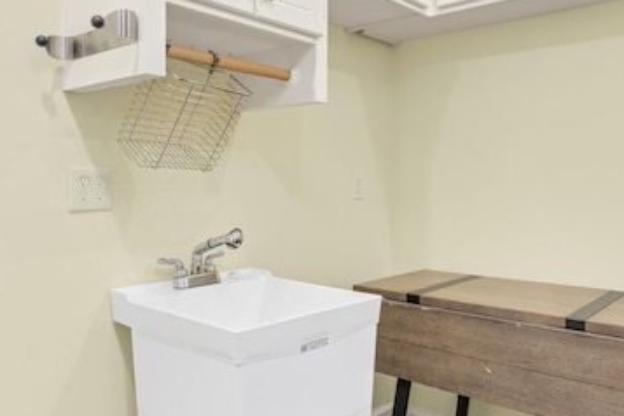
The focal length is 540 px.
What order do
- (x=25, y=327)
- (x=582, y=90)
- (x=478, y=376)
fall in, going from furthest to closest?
(x=582, y=90), (x=478, y=376), (x=25, y=327)

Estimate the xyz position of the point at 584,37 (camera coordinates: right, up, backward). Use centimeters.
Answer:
(112, 70, -211)

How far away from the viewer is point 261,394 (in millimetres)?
1265

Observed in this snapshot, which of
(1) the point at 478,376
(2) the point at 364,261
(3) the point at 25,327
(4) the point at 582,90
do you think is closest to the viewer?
(3) the point at 25,327

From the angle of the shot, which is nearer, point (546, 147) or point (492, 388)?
point (492, 388)

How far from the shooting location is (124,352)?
5.62ft

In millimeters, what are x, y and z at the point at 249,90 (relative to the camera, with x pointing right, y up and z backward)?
(-210, 407, -1863)

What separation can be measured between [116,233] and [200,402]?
0.60 m

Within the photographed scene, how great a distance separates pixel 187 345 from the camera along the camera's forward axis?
4.46ft

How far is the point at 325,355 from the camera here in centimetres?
141

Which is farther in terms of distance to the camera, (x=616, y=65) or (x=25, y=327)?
(x=616, y=65)

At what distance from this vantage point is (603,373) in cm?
152

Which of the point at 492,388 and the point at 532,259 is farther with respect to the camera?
the point at 532,259

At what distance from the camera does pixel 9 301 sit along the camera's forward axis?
57.4 inches

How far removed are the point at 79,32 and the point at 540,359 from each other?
1.63 meters

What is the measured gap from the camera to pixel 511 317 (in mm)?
1715

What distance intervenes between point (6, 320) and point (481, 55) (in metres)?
2.08

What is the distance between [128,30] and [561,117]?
5.67ft

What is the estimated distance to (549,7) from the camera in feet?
6.95

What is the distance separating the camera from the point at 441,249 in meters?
2.59

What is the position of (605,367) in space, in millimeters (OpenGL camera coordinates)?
(848, -459, -1519)

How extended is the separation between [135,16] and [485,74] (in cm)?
166

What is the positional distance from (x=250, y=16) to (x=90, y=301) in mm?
930
